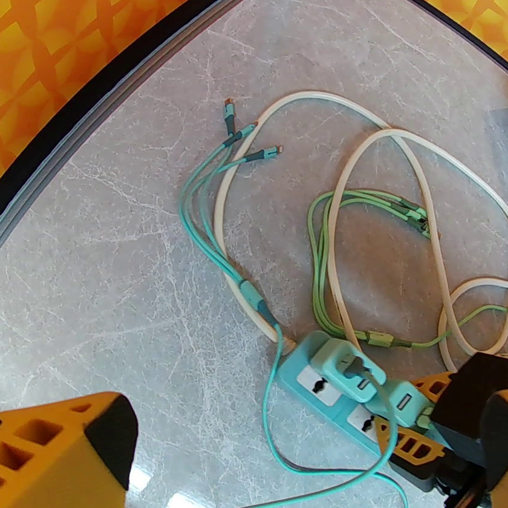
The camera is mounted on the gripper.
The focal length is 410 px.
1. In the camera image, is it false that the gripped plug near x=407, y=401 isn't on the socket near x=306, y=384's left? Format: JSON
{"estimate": "no"}
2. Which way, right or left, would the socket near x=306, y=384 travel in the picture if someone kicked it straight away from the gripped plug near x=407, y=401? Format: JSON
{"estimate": "left"}
